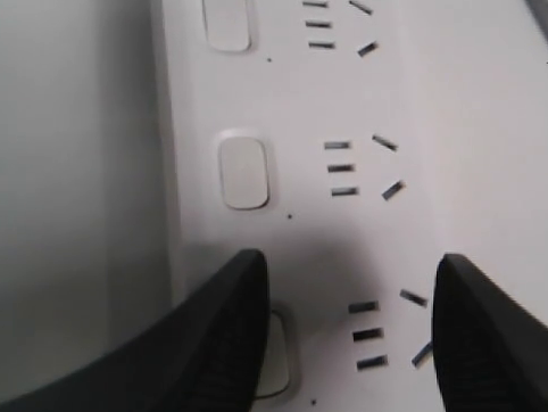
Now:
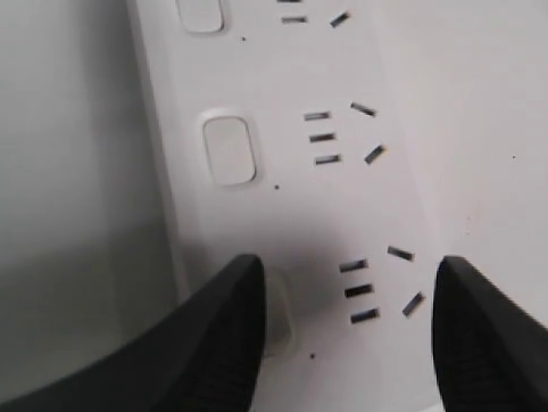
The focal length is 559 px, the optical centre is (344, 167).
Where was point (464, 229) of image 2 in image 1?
hidden
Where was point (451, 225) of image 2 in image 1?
hidden
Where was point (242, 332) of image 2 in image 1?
on the gripper
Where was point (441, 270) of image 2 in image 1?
on the gripper
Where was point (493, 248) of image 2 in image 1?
out of view
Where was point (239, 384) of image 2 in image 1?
on the gripper
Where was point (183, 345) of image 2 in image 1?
on the gripper
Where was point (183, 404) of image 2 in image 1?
on the gripper
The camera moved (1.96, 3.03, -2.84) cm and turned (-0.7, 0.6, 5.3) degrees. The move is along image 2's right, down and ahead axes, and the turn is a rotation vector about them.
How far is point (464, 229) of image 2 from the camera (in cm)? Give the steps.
Same point in image 1: hidden, so can't triangulate
Depth by eye ≈ 20.0 cm
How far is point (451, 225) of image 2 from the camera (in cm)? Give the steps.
Same point in image 1: hidden, so can't triangulate
Depth by eye ≈ 19.8 cm
